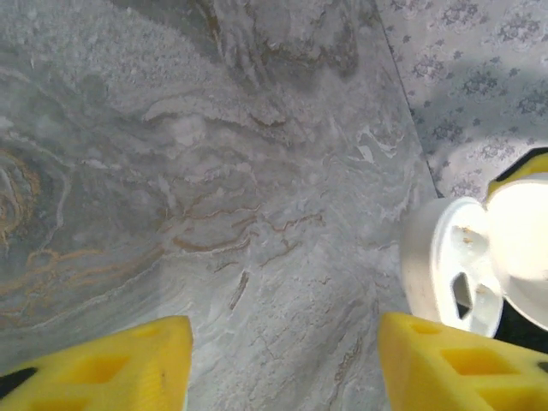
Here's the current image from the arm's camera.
Query: So how far away from us is the spot at (x=509, y=194) in this picture?
1: 0.321 metres
2: 0.222 metres
3: 0.106 metres
4: 0.153 metres
Result: 3
Query: How far does the camera sit from the spot at (x=464, y=187)?
1: 0.618 metres
2: 0.328 metres
3: 0.174 metres
4: 0.092 metres
Result: 1
Query: How far is the spot at (x=116, y=81) beyond the spot at (x=83, y=292) as seen from the camera?
1: 0.027 metres
2: 0.046 metres
Result: 1
Query: How much more remote from the camera is the spot at (x=426, y=199) than the spot at (x=336, y=244)?
1: 0.416 metres
2: 0.077 metres
3: 0.135 metres
4: 0.237 metres
Result: 4
Query: depth from camera for the spot at (x=384, y=266)
1: 0.737 metres
2: 0.348 metres
Result: 2
Query: how far is it the spot at (x=384, y=266) to the spot at (x=426, y=199)
1: 0.056 metres
2: 0.089 metres
3: 0.219 metres
4: 0.139 metres
Result: 3
